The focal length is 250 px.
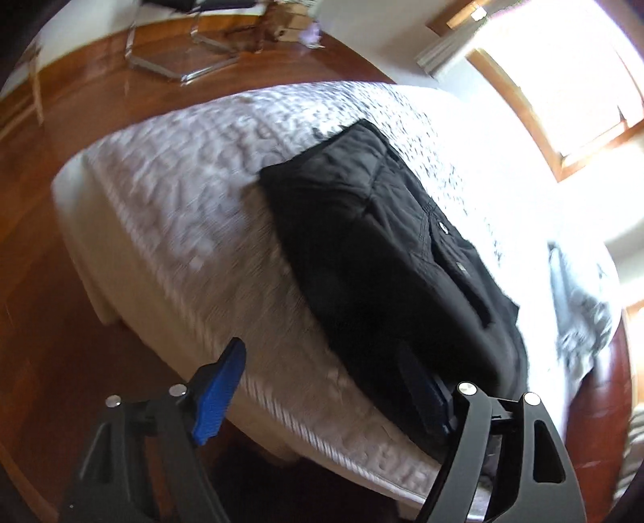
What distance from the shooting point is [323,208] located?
16.5 centimetres

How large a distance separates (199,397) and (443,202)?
462 millimetres

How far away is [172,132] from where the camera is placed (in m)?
0.18

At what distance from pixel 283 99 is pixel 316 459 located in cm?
41.7

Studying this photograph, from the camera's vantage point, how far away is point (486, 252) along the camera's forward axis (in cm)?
45.7

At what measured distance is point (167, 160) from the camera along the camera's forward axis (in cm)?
16.8

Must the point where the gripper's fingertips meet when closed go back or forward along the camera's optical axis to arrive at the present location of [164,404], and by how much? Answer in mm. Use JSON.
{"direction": "back", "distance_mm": 71}

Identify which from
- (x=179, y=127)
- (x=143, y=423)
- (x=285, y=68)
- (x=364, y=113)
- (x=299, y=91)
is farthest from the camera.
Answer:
(x=285, y=68)

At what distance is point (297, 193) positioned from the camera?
0.577 feet

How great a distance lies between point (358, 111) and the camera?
37.3cm

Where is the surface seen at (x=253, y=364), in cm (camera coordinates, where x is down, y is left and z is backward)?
(6.2, 4.8, -15.9)

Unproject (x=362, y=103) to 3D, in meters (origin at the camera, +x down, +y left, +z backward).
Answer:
(-0.346, -0.081, -0.404)

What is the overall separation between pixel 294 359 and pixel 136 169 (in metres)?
0.21

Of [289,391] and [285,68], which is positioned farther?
[285,68]

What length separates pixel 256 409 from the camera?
162 mm

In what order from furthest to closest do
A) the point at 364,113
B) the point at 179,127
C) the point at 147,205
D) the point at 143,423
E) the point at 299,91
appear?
1. the point at 364,113
2. the point at 299,91
3. the point at 179,127
4. the point at 147,205
5. the point at 143,423

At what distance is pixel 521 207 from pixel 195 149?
1593mm

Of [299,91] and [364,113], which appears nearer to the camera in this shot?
[299,91]

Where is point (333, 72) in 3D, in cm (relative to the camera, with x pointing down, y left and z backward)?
(-173.6, -9.2, -158.0)

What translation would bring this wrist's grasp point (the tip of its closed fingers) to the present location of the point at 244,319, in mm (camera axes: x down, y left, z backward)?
(-3, 55, -36)

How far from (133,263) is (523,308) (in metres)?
0.85

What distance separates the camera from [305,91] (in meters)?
0.32

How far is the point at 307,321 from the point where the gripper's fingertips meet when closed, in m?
0.06

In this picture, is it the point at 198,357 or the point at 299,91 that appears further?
the point at 299,91

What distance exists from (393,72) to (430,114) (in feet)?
5.26

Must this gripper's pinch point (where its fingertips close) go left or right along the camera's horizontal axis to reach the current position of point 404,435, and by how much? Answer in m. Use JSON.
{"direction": "right", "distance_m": 0.083}

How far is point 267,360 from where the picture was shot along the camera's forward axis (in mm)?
165
